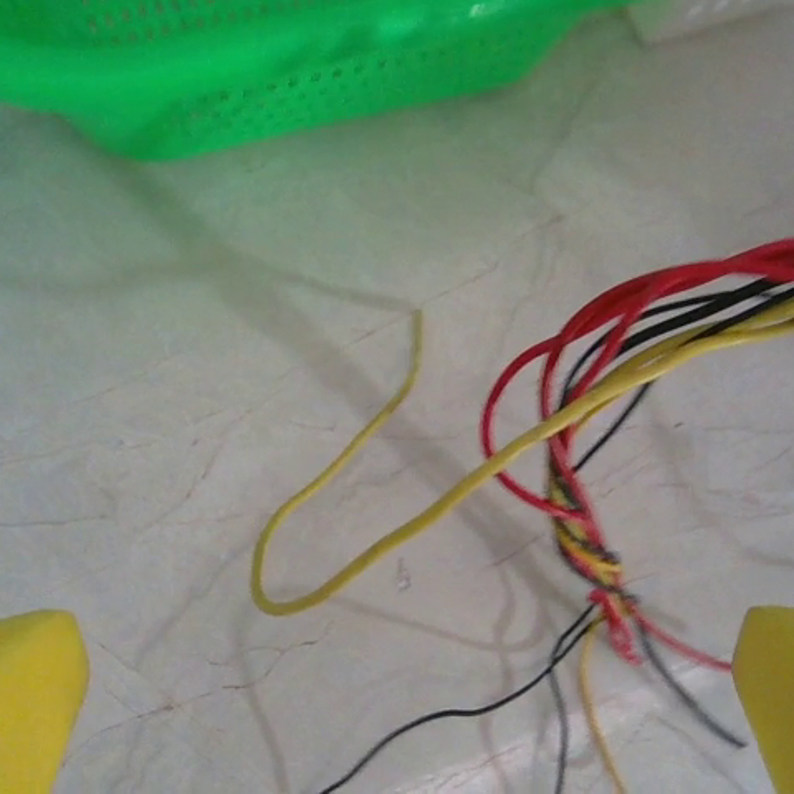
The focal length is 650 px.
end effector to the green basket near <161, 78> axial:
10.5 centimeters
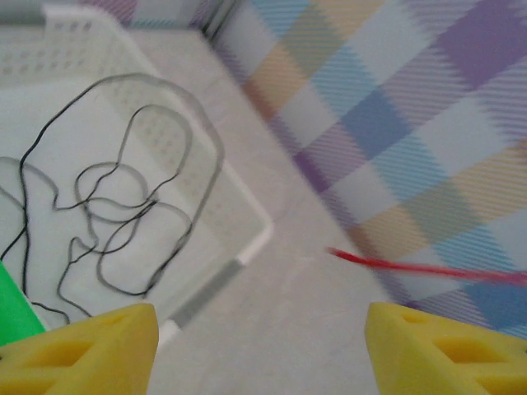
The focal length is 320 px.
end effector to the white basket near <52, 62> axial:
29.4 centimeters
